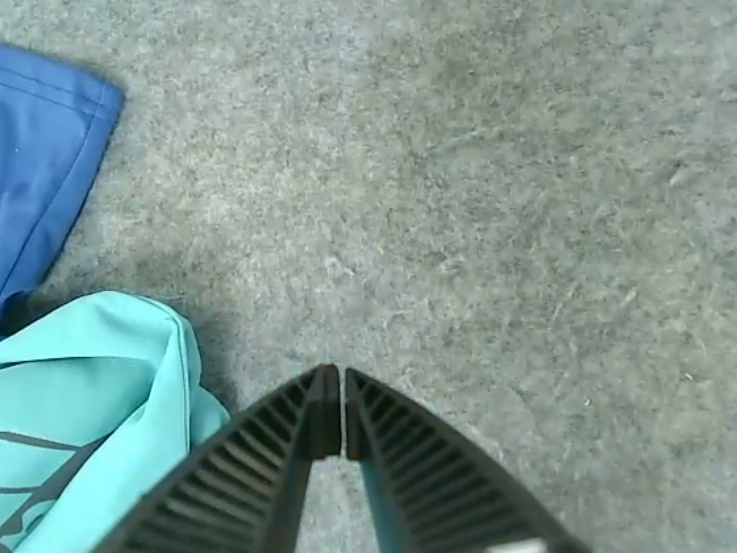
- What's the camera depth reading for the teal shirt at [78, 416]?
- 24 centimetres
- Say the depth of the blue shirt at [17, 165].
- 27 centimetres
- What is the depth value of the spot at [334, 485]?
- 27 centimetres
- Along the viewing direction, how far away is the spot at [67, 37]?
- 28 centimetres
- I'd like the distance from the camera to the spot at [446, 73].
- 26 centimetres
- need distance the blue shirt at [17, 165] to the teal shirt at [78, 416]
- 12 centimetres
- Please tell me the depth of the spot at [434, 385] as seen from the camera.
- 27 centimetres
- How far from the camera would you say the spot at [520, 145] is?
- 26 centimetres
